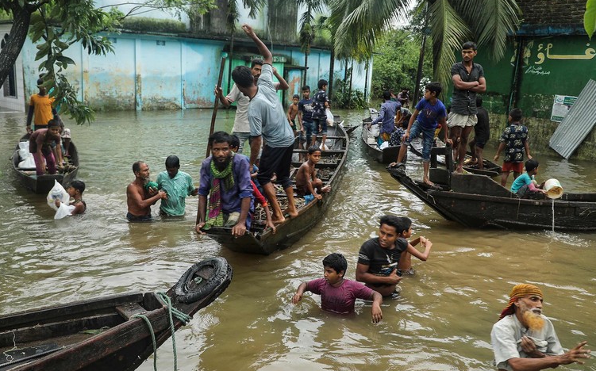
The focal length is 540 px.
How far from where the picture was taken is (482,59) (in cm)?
1587

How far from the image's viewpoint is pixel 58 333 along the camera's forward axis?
3.66 meters

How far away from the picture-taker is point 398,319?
539 centimetres

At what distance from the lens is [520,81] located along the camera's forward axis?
598 inches

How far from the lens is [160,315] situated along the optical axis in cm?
337

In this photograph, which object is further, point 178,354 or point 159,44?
point 159,44

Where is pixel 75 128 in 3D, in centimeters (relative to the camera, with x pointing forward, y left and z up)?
(1709, 711, 182)

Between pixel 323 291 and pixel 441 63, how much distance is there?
8770mm

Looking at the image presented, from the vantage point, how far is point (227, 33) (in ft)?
80.4

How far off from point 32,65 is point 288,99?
39.0ft

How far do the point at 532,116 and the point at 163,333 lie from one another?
14002 mm

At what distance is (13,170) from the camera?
10768 mm

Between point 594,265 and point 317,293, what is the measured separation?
160 inches

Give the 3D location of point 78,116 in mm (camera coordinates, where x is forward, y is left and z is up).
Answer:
(6187, 2537, 795)

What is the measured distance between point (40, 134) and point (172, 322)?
6.81m

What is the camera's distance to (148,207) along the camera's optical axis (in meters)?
7.89

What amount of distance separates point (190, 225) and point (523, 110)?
36.4 feet

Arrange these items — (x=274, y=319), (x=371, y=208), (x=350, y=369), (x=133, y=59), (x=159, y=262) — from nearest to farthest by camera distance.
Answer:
(x=350, y=369), (x=274, y=319), (x=159, y=262), (x=371, y=208), (x=133, y=59)

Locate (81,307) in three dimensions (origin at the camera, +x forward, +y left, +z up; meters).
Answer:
(3.65, 1.48, -0.84)

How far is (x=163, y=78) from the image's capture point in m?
23.4

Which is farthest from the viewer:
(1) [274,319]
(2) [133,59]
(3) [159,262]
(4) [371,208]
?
(2) [133,59]

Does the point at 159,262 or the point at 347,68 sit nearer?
the point at 159,262

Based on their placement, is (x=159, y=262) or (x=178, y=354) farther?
(x=159, y=262)
